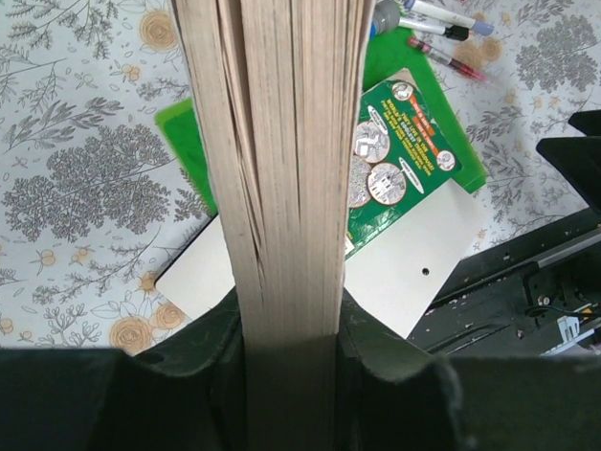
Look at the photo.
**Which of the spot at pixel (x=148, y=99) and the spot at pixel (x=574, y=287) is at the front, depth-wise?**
spot at pixel (x=148, y=99)

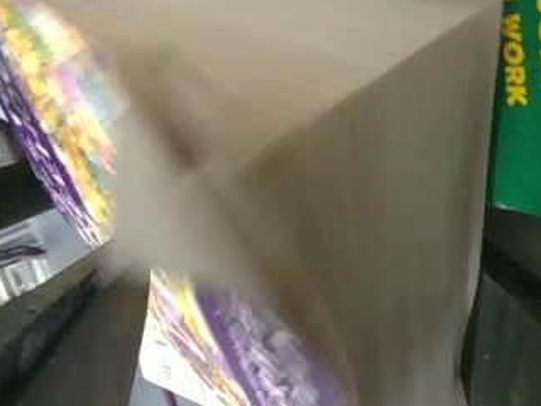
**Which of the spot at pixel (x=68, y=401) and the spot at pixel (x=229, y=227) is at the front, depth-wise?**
spot at pixel (x=229, y=227)

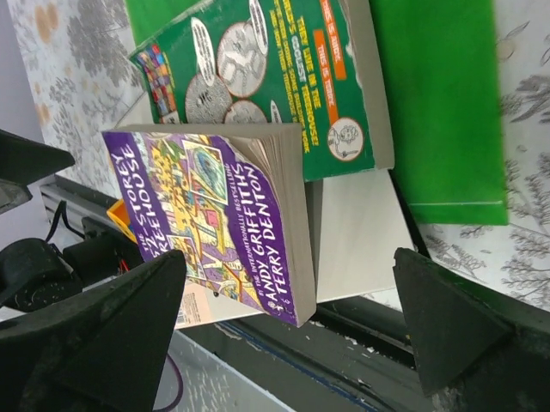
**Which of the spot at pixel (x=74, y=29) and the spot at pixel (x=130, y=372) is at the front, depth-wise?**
spot at pixel (x=130, y=372)

